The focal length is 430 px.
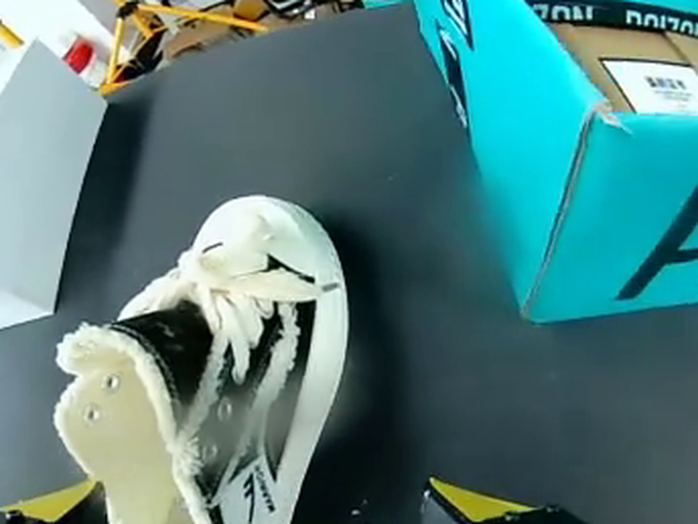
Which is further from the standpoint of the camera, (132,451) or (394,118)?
(394,118)

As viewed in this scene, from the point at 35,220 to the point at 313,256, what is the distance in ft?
0.960

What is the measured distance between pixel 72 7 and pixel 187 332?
220.6cm

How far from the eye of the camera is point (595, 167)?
10.8cm

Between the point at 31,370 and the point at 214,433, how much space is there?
0.949 feet

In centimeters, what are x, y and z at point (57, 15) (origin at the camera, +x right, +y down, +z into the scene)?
(-129.8, -130.9, 148.1)

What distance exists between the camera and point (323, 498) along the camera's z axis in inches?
8.18

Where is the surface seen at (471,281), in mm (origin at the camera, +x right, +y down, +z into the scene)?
(72, 9, 244)

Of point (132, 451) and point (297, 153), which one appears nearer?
point (132, 451)

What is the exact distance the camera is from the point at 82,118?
1.332 ft

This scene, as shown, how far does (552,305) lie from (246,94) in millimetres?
317

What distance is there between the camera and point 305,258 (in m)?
0.218

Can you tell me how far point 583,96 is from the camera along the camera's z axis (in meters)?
0.095

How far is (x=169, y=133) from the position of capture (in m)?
0.385

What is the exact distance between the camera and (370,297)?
0.838 ft

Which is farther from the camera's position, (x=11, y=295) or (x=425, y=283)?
(x=11, y=295)

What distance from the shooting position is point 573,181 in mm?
118

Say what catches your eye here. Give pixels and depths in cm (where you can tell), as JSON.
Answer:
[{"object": "shoe", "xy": [224, 386], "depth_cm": 15.8}, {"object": "teal box", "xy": [632, 161]}]
